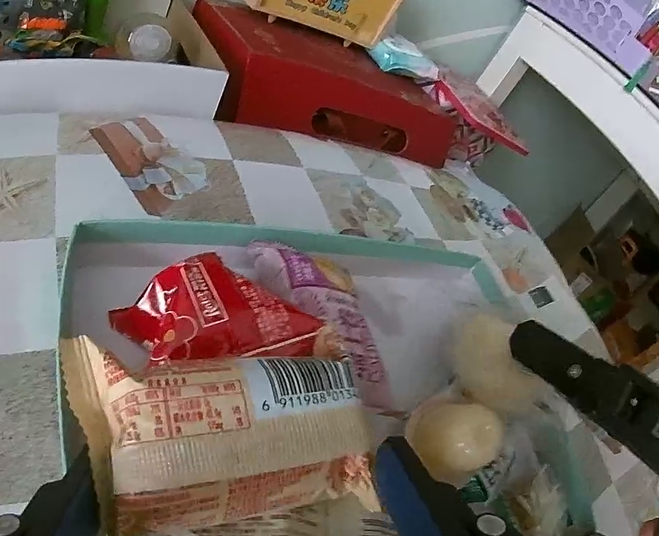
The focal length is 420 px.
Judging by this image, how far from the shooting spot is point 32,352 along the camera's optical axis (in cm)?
14.1

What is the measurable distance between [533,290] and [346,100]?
0.934ft

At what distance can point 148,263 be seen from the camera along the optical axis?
195 millimetres

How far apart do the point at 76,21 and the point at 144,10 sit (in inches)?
4.65

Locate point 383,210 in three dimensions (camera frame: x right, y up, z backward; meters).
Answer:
(0.046, 0.048, -0.344)

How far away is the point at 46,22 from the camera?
33.4 centimetres

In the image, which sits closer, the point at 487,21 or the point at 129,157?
the point at 129,157

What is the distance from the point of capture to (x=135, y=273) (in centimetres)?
19.0

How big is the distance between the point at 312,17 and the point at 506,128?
370mm

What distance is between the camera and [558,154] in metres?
1.16

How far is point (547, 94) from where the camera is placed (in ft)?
3.02

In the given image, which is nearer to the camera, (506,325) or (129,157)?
(506,325)

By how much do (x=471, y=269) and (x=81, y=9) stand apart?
0.52 m

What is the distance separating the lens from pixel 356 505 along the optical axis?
121 millimetres

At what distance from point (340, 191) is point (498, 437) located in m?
0.22

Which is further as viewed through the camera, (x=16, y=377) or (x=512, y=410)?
(x=512, y=410)

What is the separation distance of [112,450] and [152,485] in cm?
1.4

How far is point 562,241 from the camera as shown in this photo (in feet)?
5.11

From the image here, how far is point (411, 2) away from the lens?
0.63 metres

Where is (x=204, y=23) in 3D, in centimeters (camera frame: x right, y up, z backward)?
(-14.2, 32.7, -45.8)

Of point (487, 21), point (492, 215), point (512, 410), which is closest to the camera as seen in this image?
point (512, 410)

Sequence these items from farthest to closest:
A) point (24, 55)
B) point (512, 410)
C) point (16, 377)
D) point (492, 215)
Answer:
point (492, 215) → point (24, 55) → point (512, 410) → point (16, 377)

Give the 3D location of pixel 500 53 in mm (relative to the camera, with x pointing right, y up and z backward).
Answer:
(359, 433, -702)
